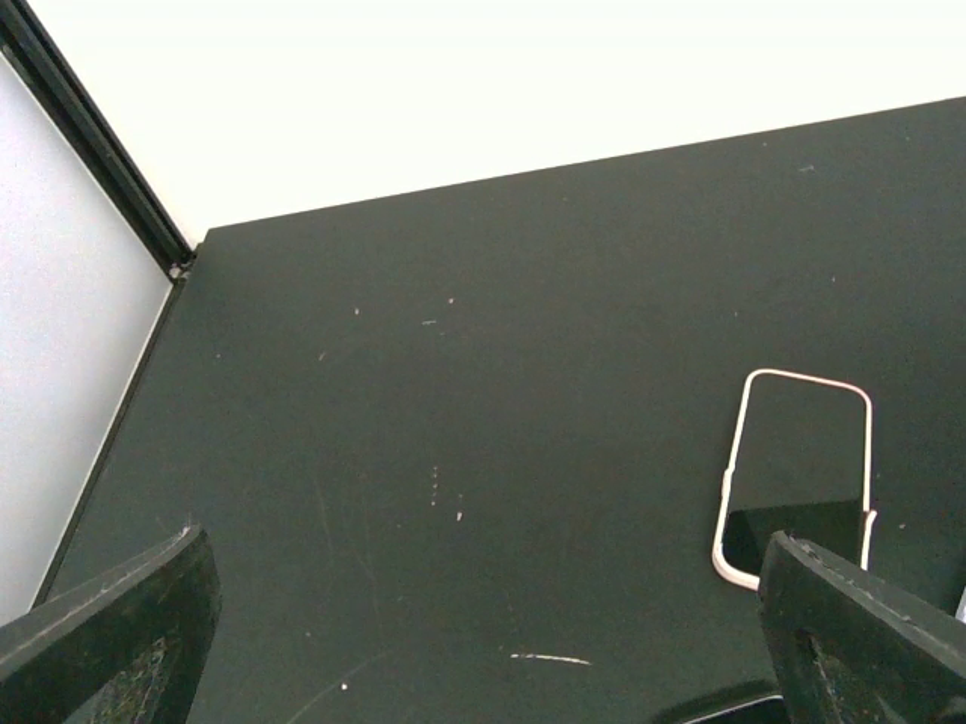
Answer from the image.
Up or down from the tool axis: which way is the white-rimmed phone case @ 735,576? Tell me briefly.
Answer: Move down.
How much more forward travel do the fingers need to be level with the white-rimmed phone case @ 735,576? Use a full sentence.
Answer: Counting only the direction the gripper points, the white-rimmed phone case @ 735,576 is ahead of the jaw tips by 0.171 m.
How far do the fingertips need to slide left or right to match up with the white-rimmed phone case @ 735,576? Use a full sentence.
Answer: The left-right offset of the white-rimmed phone case @ 735,576 with respect to the end effector is 0.134 m to the right.
